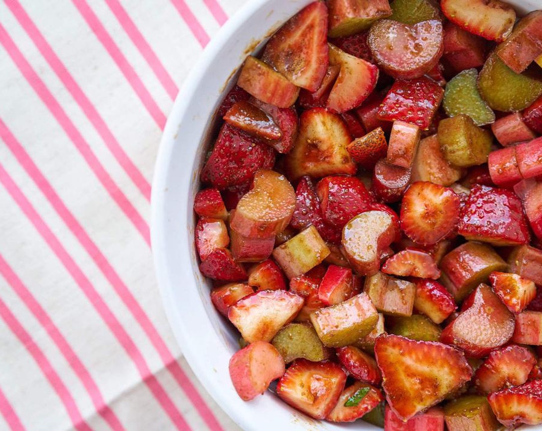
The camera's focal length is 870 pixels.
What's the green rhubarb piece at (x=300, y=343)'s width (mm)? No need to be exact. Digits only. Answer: 15
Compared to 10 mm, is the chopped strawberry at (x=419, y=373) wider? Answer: Yes.
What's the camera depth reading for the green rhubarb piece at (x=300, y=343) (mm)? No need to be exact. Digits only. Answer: 321
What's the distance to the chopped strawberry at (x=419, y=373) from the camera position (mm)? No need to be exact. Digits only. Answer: 319
